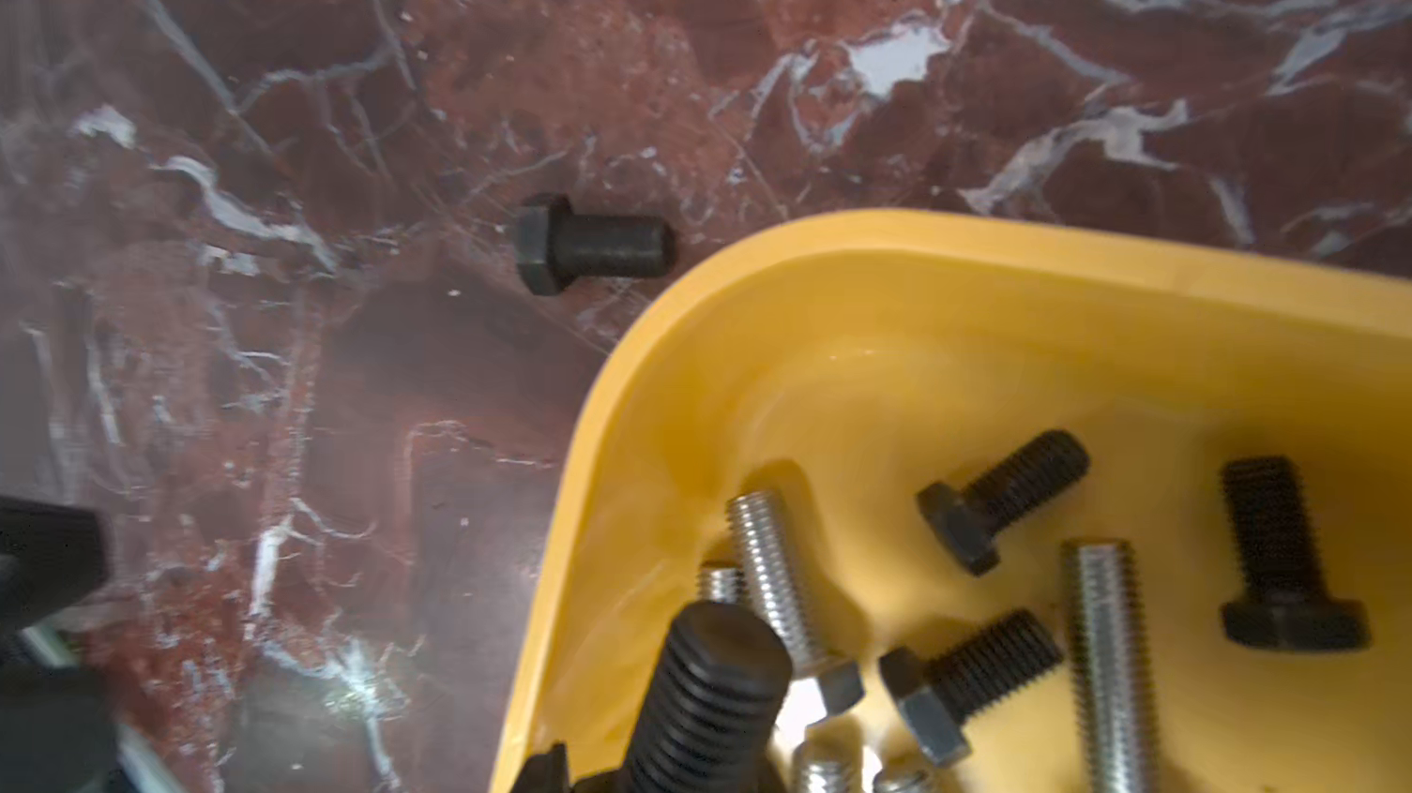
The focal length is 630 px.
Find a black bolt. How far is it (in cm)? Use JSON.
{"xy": [967, 516], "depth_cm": 13.1}
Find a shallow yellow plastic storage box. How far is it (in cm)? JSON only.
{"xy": [848, 363], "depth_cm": 15.2}
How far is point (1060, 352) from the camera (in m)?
0.123
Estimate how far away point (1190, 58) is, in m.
0.130
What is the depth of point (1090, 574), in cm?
12.7
